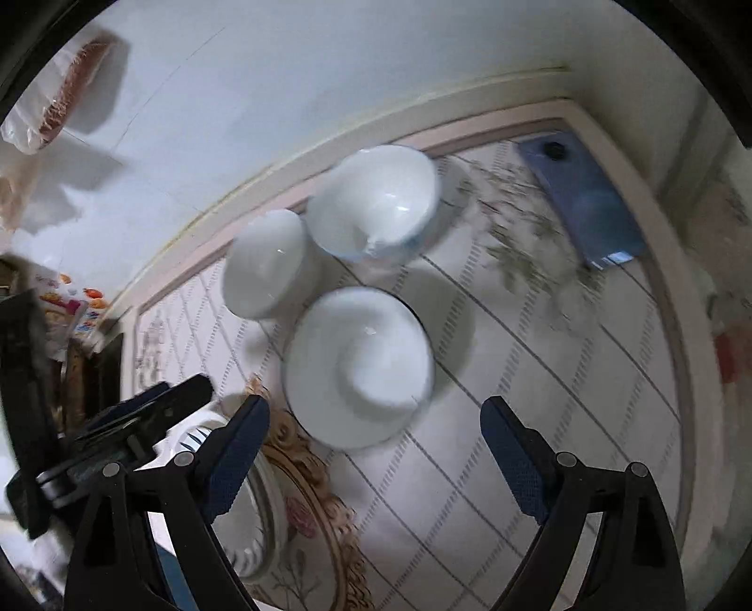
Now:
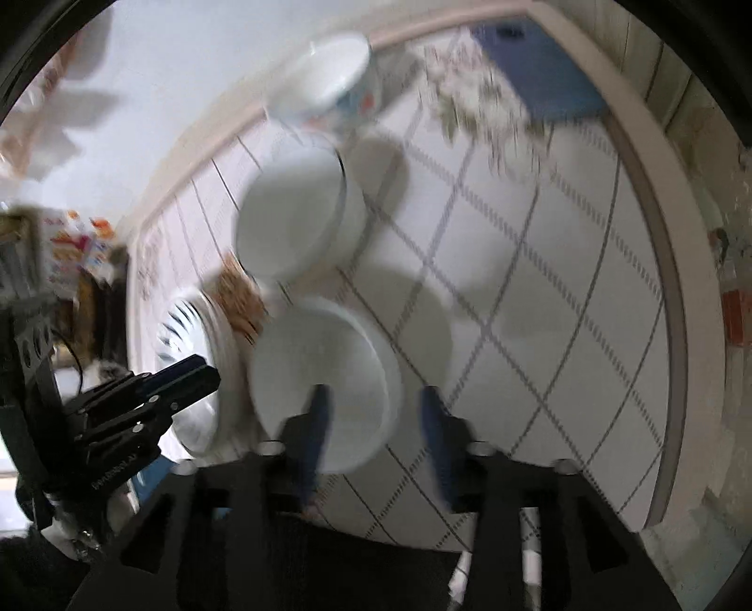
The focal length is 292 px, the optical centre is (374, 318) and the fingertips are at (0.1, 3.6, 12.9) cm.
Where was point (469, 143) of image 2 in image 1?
[527, 288]
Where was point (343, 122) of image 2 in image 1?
[404, 261]
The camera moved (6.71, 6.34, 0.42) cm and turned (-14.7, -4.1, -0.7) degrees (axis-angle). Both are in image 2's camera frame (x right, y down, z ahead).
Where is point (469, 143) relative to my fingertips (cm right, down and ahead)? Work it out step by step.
Match in image 1: (527, 288)
Lens distortion: noticeable, but triangulation still works here
With the camera's turn undone = (527, 288) rotated by (14.7, 4.1, 0.7) degrees = (567, 208)
Parallax in x = 567 − 469 = 98 px
Pixels from centre = 567 − 374 = 193 px
Depth = (focal length × move right − pixels from centre × move ahead) ÷ parallax = (292 × 6.71 − 193 × 0.42) ÷ 98 = (1959.32 − 81.06) ÷ 98 = 1878.26 ÷ 98 = 19.2 cm
Right of the camera ≈ 7.5 cm
Down from the camera ≈ -13.9 cm
From the fingertips = (right, down, depth) − fingertips = (7.5, -13.9, 19.2) − (0.1, 3.6, 12.9) = (7.4, -17.5, 6.3) cm
If I closed now, would that point be between the fingertips? no
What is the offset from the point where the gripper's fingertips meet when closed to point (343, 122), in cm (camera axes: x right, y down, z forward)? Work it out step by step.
Match in image 1: (404, 261)
Lens distortion: too large to triangulate
Estimated depth ≈ 20.7 cm
Right of the camera ≈ -2.7 cm
Down from the camera ≈ -16.8 cm
From the fingertips = (right, down, depth) − fingertips = (-2.7, -16.8, 20.7) − (0.1, 3.6, 12.9) = (-2.8, -20.4, 7.8) cm
If I closed now, would that point be between the fingertips? no
